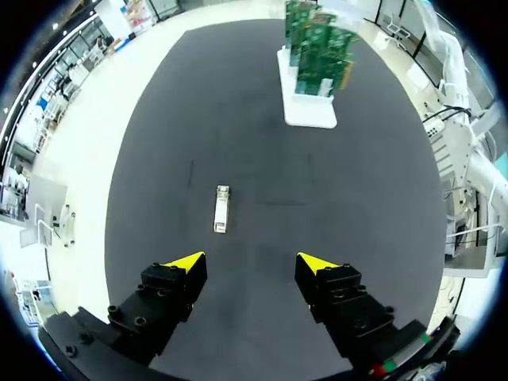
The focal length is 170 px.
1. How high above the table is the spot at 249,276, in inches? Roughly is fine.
0
